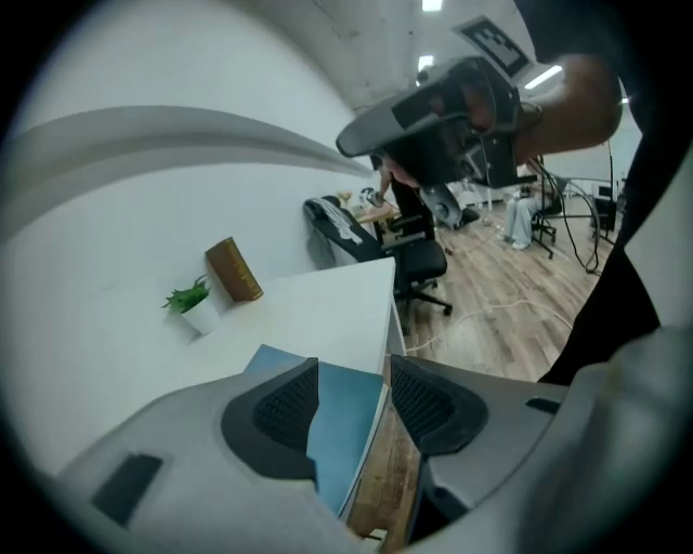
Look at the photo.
Between the spot at pixel (255, 269) and the spot at pixel (369, 366), the lens is nearest to the spot at pixel (369, 366).
The straight-line distance between the spot at pixel (409, 281) and the spot at pixel (255, 269) is 85 cm.
The depth at the spot at pixel (355, 293) is 38 cm.
